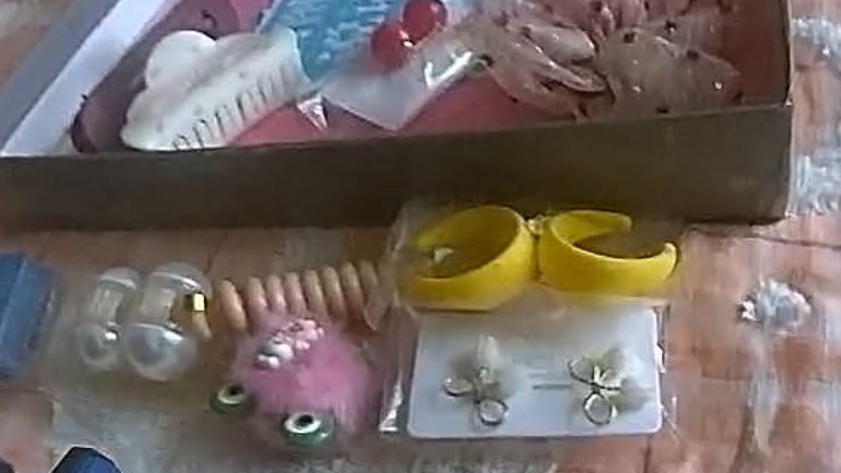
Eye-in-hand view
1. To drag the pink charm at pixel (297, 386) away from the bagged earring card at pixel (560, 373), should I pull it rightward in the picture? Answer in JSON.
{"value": "no"}
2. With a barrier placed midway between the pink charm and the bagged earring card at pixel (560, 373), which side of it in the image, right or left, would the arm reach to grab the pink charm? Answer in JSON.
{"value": "left"}
